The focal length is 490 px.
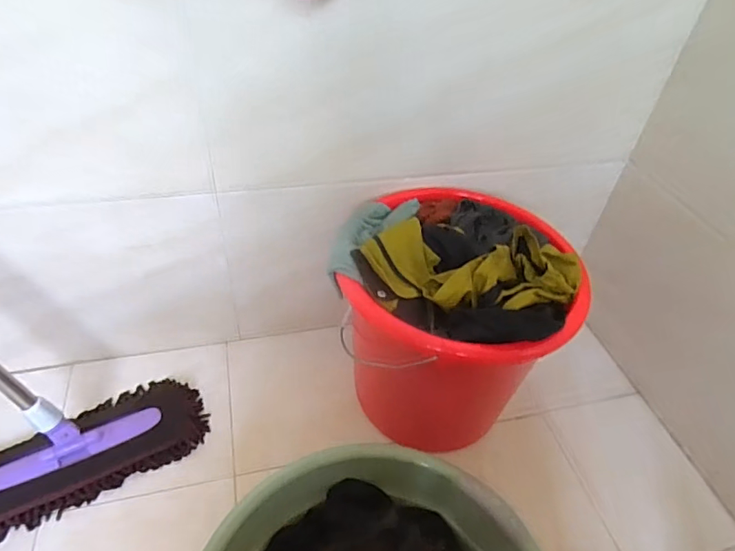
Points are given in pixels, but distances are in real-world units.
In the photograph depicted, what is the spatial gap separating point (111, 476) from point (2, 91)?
2.040 feet

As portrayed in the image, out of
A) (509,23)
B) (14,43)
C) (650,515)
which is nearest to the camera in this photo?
(14,43)

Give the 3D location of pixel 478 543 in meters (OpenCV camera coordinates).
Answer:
(0.157, 0.380, 0.693)

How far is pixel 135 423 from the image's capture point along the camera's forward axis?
880 mm

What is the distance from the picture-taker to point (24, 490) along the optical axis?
2.605ft

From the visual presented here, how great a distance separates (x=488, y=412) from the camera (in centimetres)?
83.9

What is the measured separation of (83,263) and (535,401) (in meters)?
0.893

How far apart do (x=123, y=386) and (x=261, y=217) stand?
0.444 m

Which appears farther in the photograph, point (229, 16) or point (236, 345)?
point (236, 345)

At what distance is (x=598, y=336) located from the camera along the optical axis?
1.150m

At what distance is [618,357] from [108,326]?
1.103 m

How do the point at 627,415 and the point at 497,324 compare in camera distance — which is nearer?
the point at 497,324

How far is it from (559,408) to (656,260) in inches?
14.46

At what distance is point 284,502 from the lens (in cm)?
65.8

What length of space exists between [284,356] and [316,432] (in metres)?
0.191

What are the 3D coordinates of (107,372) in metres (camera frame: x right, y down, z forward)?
(-0.525, 0.196, 0.986)

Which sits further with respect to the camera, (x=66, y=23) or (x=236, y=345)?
(x=236, y=345)

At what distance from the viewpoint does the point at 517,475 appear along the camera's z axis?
94.1 centimetres

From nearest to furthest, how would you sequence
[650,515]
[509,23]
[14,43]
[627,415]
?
1. [14,43]
2. [509,23]
3. [650,515]
4. [627,415]

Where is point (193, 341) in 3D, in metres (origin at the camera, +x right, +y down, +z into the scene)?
(-0.369, 0.140, 1.036)

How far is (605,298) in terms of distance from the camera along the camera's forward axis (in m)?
1.119

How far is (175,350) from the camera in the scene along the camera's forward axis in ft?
3.398

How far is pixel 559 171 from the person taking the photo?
0.962 m
